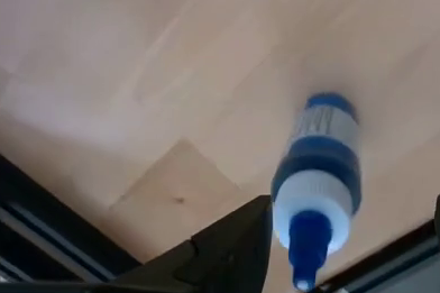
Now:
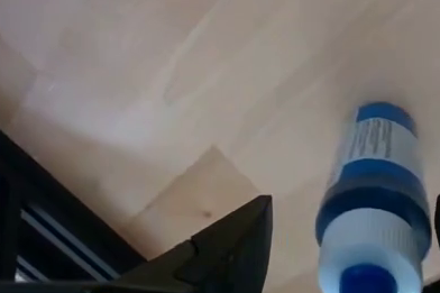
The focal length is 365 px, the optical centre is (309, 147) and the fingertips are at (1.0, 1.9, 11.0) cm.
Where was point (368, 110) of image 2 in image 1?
[316, 100]
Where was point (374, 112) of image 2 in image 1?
[321, 101]
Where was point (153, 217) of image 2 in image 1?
[128, 207]
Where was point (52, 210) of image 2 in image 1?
[32, 208]
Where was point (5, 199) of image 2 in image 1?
out of view
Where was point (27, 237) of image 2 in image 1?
[9, 237]
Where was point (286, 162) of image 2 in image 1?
[248, 148]
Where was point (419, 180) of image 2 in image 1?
[356, 155]
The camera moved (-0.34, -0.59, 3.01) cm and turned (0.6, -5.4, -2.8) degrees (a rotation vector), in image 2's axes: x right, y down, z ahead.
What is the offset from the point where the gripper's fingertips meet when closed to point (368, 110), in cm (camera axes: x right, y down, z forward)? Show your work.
In image 1: (316, 100)
Lens distortion: small
Corrected for the turn = (316, 100) rotated by (-0.6, 5.4, 2.8) degrees = (353, 105)
Parallax in x = 353 - 368 = -15 px
Pixels from centre = 353 - 309 = 44 px
Depth = (focal length · move right - pixels from centre · move ahead) / parallax = (365 · (-0.34) - 44 · 3.01) / (-15) = (-124.1 - 132.44) / (-15) = -256.54 / (-15) = 17.1 cm
Right of the camera = (x - centre x) · depth / focal length = (368 - 309) · 17.1 / 365 = 2.8 cm
Down from the camera = (y - centre y) · depth / focal length = (110 - 147) · 17.1 / 365 = -1.7 cm
Offset = (right, down, depth) - fingertips = (2.8, -1.7, 17.1) - (1.0, 1.9, 11.0) = (1.8, -3.6, 6.1) cm
Between the fingers? no
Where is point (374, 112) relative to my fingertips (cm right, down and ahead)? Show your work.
In image 1: (321, 101)
Lens distortion: small
Corrected for the turn = (321, 101) rotated by (-0.6, 5.4, 2.8) degrees = (358, 106)
Parallax in x = 358 - 374 = -16 px
Pixels from centre = 358 - 309 = 49 px
Depth = (focal length · move right - pixels from centre · move ahead) / parallax = (365 · (-0.34) - 49 · 3.01) / (-16) = (-124.1 - 147.49) / (-16) = -271.59 / (-16) = 17.0 cm
Right of the camera = (x - centre x) · depth / focal length = (374 - 309) · 17.0 / 365 = 3.0 cm
Down from the camera = (y - centre y) · depth / focal length = (112 - 147) · 17.0 / 365 = -1.6 cm
Offset = (right, down, depth) - fingertips = (3.0, -1.6, 17.0) - (1.0, 1.9, 11.0) = (2.0, -3.5, 6.0) cm
Between the fingers? no
